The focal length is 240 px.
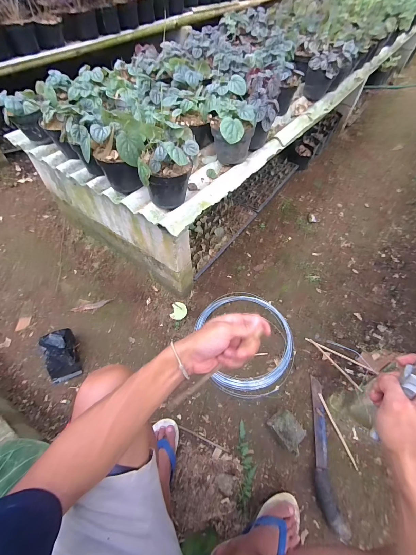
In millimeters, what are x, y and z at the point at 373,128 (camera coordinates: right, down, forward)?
(1337, -1202, 1964)

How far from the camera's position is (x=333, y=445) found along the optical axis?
27.88 inches

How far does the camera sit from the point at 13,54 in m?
1.403

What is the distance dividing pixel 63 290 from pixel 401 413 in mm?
1130

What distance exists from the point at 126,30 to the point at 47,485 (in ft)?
8.134

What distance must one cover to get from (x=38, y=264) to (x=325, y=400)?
1.268 metres

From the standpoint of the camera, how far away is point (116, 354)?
88.1 cm

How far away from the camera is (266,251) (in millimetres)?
1155

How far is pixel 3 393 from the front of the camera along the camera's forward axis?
2.607 ft

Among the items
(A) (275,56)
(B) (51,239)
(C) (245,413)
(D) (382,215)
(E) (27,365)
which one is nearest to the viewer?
(C) (245,413)

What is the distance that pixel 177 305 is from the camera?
986 mm

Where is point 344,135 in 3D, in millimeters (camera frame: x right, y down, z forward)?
(1027, -1062, 1831)

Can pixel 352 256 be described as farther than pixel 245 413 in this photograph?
Yes

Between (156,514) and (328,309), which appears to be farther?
(328,309)

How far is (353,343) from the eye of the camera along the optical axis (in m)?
0.894

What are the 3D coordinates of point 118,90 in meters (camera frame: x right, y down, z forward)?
(-0.299, -0.625, 0.834)

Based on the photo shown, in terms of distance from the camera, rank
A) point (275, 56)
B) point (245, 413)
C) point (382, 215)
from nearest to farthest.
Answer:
point (245, 413) < point (275, 56) < point (382, 215)

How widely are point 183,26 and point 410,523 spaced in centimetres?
298.0

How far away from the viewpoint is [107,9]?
158.8cm

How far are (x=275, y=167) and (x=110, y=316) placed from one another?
1.257 m

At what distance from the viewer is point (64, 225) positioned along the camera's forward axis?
1242 millimetres

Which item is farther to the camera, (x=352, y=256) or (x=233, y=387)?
(x=352, y=256)

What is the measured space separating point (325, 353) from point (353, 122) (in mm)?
2029
